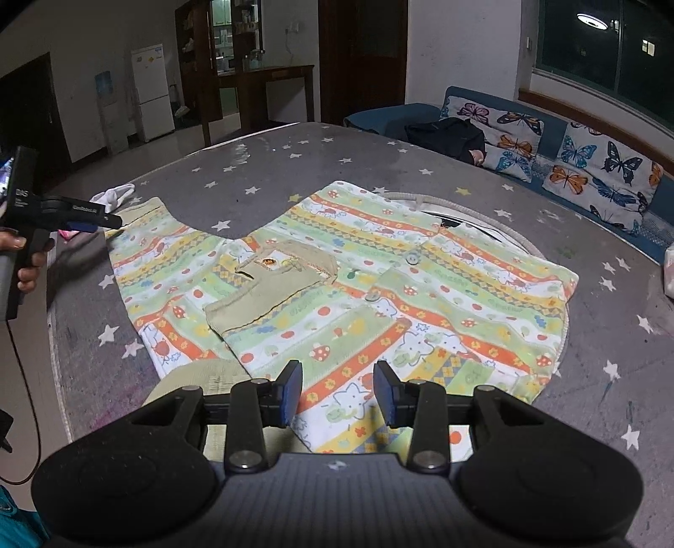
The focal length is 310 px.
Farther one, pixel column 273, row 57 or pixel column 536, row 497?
The more distant is pixel column 273, row 57.
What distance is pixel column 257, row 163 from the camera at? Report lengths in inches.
About 20.5 inches.
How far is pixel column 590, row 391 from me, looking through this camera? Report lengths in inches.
I'd say 7.3 inches.
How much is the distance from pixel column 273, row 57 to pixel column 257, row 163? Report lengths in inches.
It's about 113.6 inches.
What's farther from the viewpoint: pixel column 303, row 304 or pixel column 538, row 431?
Looks like pixel column 303, row 304.
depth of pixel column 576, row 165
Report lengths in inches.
Pixel column 576, row 165 sits about 46.3 inches away.
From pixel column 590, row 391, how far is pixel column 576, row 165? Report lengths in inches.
That's roughly 63.6 inches.
